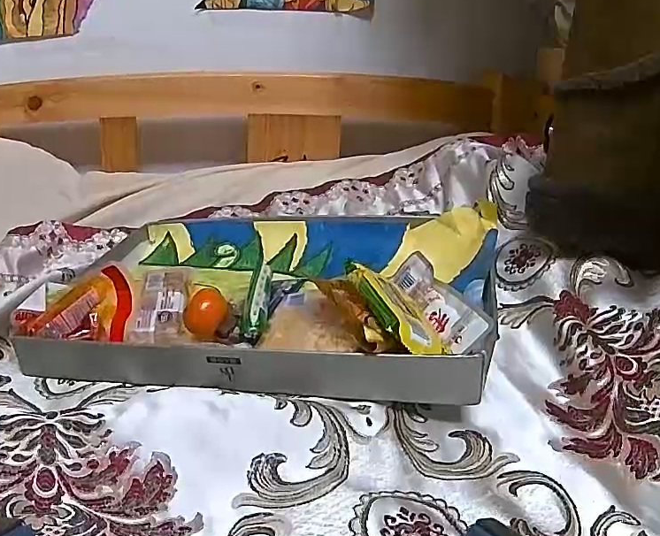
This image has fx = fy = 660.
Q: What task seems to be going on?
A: Sorting or picking packaged items
Q: How far does the point at column 466, row 77 lie from the point of view of this shot?
A: From the lens, the point at column 466, row 77 is about 90.8cm away.
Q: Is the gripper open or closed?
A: Open, as far as visible
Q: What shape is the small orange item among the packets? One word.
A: Round
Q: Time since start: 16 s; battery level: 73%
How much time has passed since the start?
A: 16 seconds have passed since the start.
